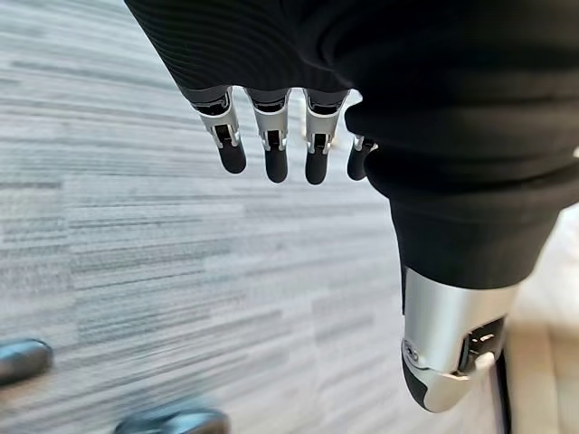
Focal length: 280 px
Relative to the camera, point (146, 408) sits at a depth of 0.510 m.
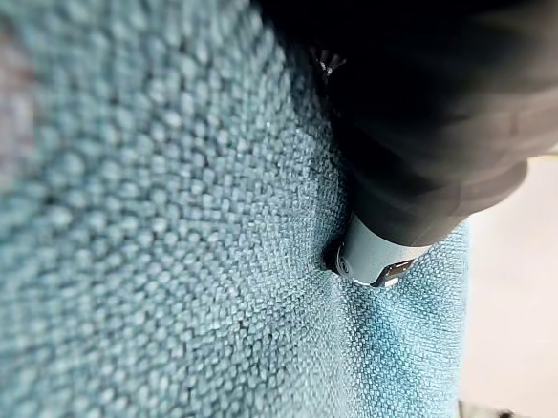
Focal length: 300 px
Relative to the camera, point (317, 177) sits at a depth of 0.073 m.
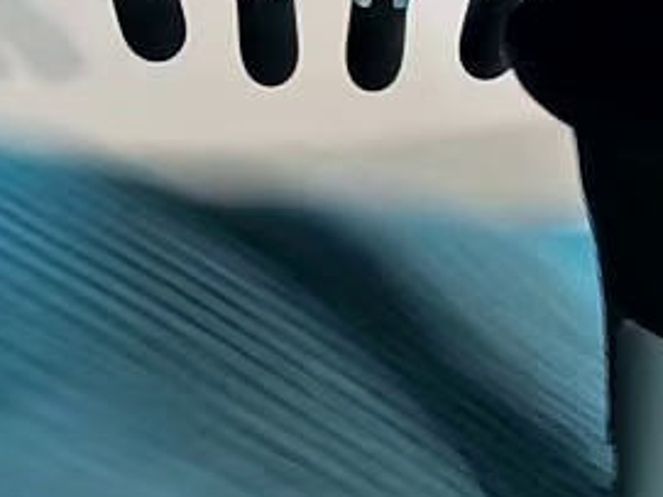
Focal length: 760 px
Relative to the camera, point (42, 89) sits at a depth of 0.230 m.
